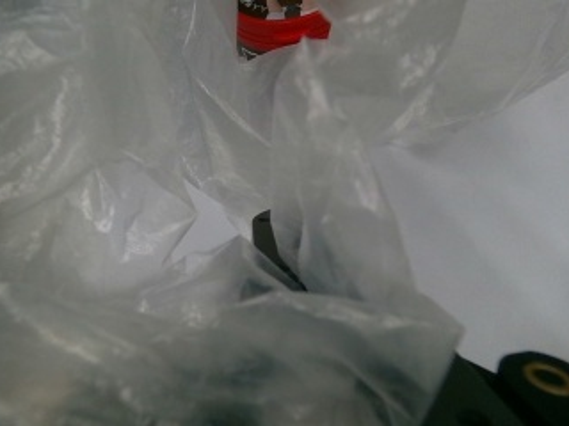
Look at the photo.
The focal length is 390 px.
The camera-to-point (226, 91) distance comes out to 8.3 in.
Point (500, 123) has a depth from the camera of 8.6 in.
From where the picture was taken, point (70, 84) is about 8.0 in away.
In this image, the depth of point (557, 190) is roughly 7.7 in.
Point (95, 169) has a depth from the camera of 8.0 in.
